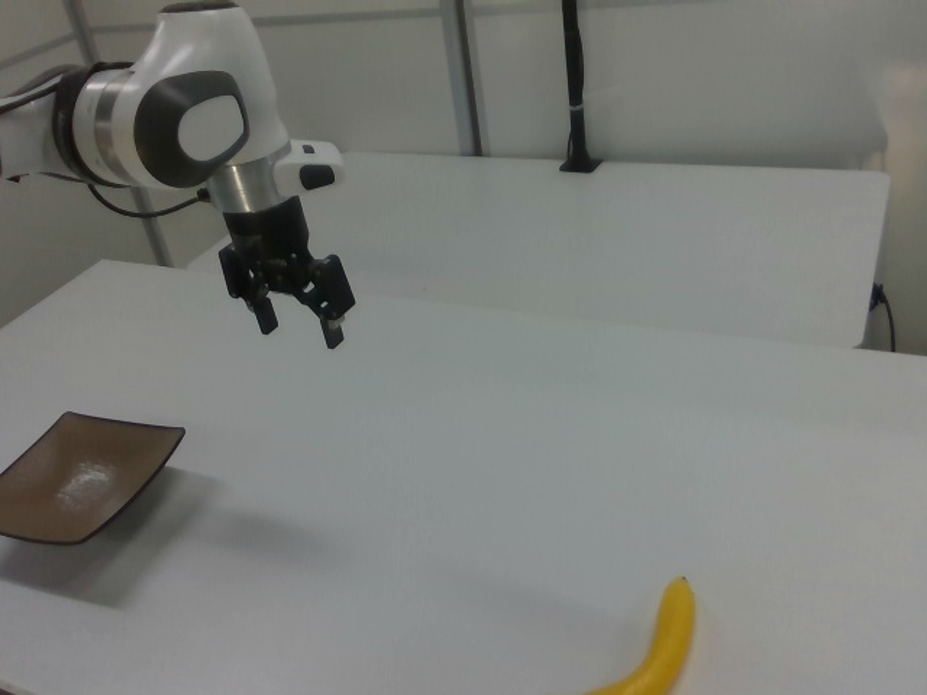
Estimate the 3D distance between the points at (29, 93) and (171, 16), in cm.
13.7
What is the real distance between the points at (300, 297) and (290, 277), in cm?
2.3
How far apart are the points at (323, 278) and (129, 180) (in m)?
0.205
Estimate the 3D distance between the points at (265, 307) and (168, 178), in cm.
26.1
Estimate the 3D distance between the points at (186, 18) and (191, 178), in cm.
13.3
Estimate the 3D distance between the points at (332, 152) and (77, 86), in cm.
22.7
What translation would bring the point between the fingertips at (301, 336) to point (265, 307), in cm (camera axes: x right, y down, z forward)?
-4.1, -3.2, 0.7
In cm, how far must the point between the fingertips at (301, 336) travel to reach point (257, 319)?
5.3
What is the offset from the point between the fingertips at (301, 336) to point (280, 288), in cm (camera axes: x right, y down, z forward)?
-1.4, -4.9, -4.6
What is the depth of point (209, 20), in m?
0.730
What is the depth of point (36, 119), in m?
0.726
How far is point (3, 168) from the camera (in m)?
0.700
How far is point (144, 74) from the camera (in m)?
0.706
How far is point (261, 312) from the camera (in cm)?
95.3
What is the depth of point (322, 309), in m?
0.890
